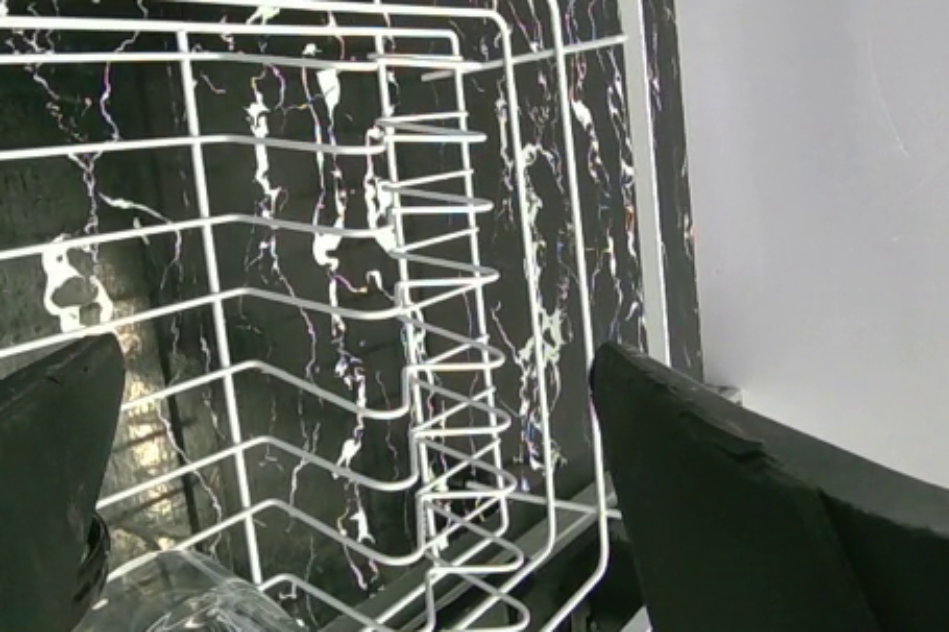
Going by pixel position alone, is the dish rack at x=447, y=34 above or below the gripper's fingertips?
above
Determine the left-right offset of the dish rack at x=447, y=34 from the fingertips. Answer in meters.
0.042 m right
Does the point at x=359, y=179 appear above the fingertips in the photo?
yes
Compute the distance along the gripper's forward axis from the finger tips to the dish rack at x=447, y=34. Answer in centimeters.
29.4 cm
